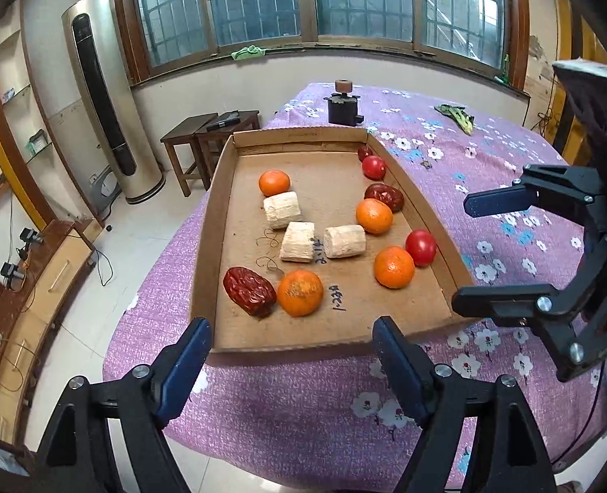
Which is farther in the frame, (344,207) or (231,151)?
(231,151)

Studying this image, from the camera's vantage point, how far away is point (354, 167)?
0.326 metres

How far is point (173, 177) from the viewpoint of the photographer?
1.810 meters

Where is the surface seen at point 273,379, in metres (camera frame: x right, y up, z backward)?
(-0.020, -0.089, -0.151)

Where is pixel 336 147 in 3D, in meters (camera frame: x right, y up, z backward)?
(0.050, 0.148, -0.351)

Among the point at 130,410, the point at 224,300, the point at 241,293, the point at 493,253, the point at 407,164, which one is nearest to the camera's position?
the point at 130,410

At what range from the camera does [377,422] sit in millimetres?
128

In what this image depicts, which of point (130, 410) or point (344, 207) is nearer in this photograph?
point (130, 410)

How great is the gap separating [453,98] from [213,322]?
62.69 inches

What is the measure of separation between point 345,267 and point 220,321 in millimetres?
111

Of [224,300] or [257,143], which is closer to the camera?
[224,300]

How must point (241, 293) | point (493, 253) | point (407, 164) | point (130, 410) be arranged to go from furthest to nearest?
point (407, 164) > point (493, 253) > point (241, 293) > point (130, 410)

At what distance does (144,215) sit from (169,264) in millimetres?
1652

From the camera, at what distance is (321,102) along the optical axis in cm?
54.8

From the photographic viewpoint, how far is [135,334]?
0.559 ft

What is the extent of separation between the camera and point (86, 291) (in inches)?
42.55

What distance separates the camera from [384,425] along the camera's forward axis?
12.5 cm

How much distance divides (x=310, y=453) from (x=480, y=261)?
0.775ft

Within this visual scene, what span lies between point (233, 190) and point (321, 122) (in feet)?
0.873

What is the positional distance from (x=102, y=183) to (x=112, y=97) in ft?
2.409

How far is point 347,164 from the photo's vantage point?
13.05 inches

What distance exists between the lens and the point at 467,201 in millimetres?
152

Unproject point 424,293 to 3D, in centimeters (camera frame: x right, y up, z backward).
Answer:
(10.4, -4.0, -19.4)
